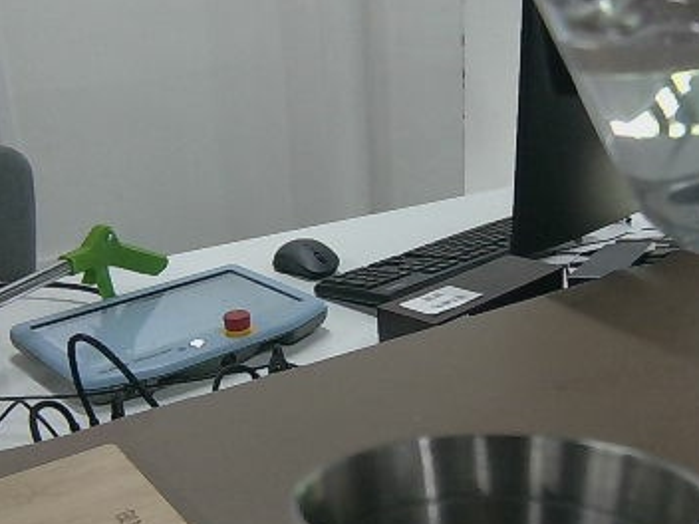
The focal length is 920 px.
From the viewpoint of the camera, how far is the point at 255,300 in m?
1.106

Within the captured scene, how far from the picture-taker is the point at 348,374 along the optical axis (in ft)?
2.345

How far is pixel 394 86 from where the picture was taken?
2.563m

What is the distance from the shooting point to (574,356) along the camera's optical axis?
0.724 meters

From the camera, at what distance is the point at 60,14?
97.84 inches

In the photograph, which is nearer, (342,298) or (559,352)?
(559,352)

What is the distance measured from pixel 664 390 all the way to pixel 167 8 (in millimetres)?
2253

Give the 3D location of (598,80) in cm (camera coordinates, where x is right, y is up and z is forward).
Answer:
(5.3, 3.8, 19.4)

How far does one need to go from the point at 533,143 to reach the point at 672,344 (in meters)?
0.232

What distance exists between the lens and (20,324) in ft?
3.482

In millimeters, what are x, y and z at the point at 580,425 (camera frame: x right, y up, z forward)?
(157, -111, 614)

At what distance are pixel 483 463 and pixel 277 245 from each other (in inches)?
50.87

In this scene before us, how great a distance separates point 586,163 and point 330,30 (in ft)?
5.643

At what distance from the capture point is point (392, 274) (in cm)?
118.8

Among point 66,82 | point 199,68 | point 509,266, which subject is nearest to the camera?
point 509,266

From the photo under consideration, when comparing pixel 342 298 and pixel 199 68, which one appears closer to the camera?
pixel 342 298

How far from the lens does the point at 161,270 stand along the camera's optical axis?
1.189m

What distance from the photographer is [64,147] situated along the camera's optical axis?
101.03 inches

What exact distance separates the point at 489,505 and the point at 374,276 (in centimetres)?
105.3

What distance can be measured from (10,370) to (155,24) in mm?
1804

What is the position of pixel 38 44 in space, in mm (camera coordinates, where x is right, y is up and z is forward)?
(-799, 560, 2470)

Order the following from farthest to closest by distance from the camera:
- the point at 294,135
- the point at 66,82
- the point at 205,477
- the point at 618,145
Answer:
the point at 294,135
the point at 66,82
the point at 205,477
the point at 618,145

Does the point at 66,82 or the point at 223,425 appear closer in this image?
the point at 223,425
